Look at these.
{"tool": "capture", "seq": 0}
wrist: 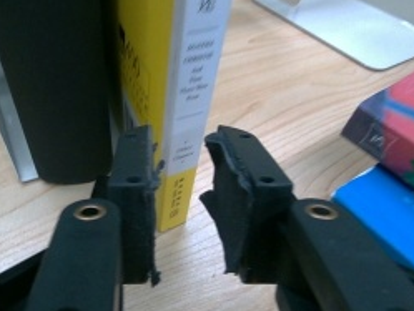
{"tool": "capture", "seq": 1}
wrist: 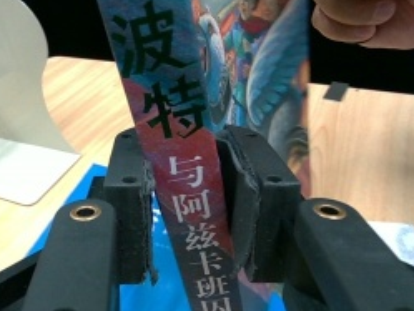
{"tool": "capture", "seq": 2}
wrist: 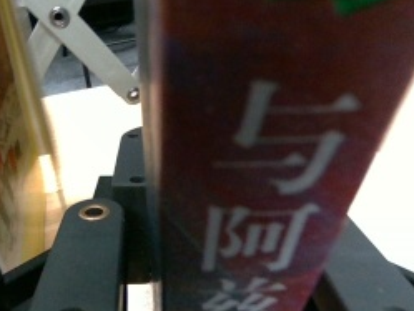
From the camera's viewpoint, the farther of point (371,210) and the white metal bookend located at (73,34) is point (371,210).
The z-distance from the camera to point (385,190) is 237 mm.
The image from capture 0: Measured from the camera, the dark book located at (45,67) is 122 mm away.
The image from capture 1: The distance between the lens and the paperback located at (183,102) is 83 mm.
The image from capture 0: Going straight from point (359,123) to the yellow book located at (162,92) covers 88 mm.
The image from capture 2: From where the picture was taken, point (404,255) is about 200 mm away.
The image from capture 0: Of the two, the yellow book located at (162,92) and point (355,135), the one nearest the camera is the yellow book located at (162,92).
